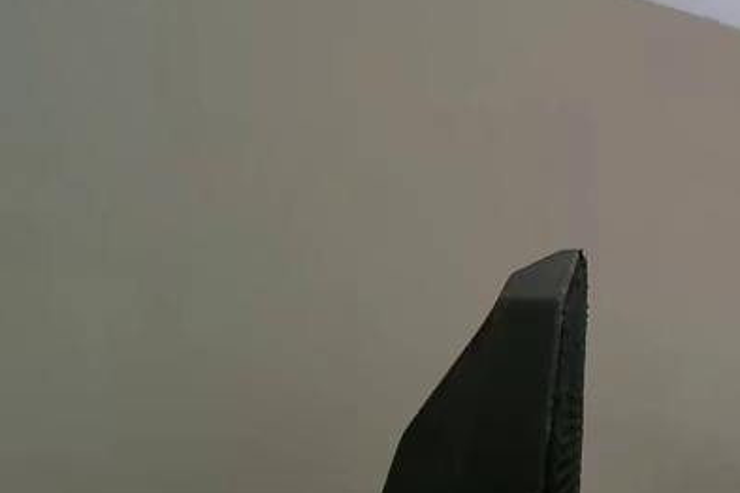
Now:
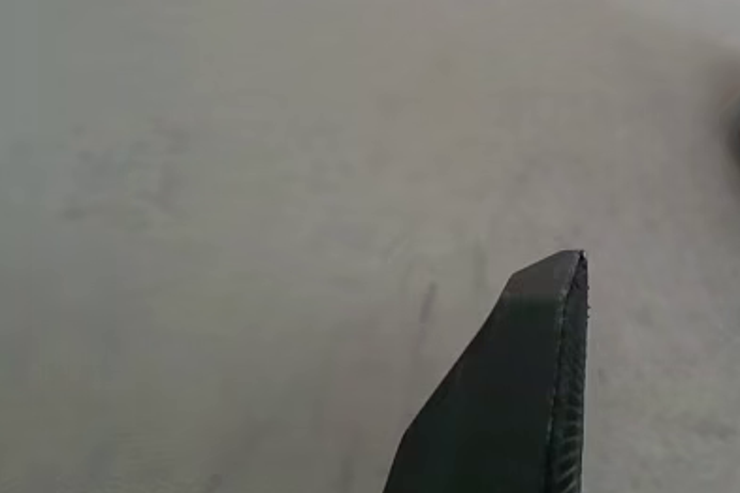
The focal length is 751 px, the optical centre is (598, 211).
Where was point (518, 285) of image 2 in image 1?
on the gripper
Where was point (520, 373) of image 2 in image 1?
on the gripper
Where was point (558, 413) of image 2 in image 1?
on the gripper
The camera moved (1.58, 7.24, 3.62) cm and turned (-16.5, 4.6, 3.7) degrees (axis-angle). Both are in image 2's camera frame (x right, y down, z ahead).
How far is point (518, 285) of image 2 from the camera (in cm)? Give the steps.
Same point in image 1: it moves with the camera, so can't triangulate
Depth: about 8.7 cm
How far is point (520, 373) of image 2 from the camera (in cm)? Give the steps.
Same point in image 1: it moves with the camera, so can't triangulate
Depth: about 7.0 cm
